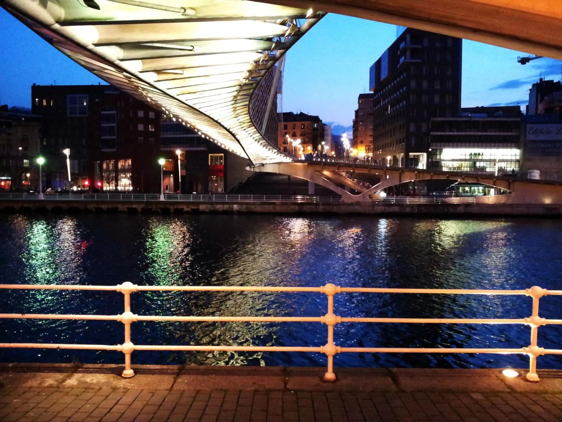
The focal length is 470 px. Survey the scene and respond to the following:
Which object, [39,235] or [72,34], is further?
[39,235]

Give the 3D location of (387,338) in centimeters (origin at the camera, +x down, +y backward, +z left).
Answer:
(346, -1280, -289)

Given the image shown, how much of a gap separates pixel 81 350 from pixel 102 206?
4626cm

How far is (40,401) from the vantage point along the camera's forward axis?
14.2 ft

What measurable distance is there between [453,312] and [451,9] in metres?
12.9

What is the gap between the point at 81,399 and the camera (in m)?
4.38

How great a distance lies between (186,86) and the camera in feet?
56.4

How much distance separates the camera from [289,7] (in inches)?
392

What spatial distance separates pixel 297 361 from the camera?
10898 millimetres

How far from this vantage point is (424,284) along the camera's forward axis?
20.0 metres

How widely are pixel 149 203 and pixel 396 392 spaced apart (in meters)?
53.6

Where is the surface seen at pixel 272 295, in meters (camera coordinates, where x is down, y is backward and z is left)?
(3.09, -17.38, 0.31)

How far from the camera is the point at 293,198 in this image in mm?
59344

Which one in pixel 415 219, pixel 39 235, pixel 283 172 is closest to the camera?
pixel 39 235

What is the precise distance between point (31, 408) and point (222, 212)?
50.4 meters

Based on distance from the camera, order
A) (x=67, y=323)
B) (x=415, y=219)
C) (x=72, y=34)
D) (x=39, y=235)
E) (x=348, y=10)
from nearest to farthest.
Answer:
(x=348, y=10) → (x=72, y=34) → (x=67, y=323) → (x=39, y=235) → (x=415, y=219)

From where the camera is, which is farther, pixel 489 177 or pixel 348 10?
pixel 489 177

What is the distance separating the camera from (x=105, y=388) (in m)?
4.62

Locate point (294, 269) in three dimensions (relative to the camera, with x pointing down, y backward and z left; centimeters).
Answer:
(285, -2320, -64)

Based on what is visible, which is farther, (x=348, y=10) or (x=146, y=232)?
(x=146, y=232)

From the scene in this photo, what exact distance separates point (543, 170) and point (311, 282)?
72.4 m

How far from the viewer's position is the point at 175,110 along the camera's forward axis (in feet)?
90.8

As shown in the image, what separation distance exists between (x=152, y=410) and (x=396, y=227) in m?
39.5
